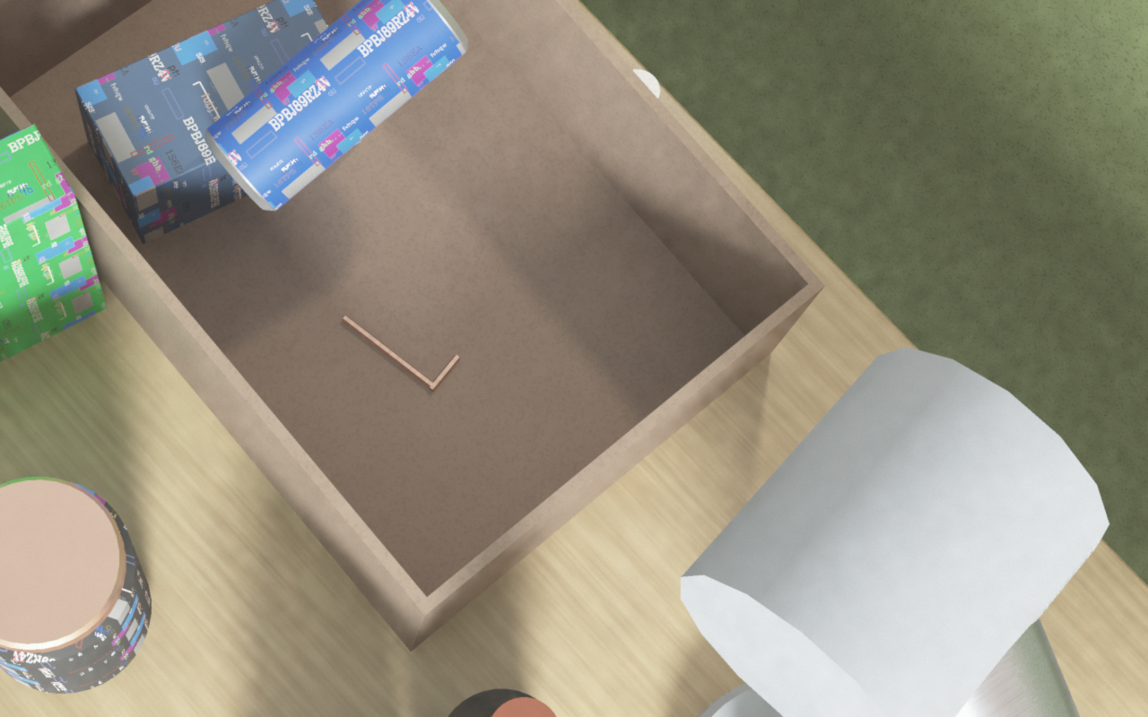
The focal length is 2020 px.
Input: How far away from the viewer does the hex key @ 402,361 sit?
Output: The camera is separated from the hex key @ 402,361 by 108.7 cm.
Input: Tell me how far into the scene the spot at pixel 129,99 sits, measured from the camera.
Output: From the viewpoint of this photo, the spot at pixel 129,99 is 103.6 cm away.
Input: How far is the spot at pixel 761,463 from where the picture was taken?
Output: In this image, the depth of the spot at pixel 761,463 is roughly 110.5 cm.
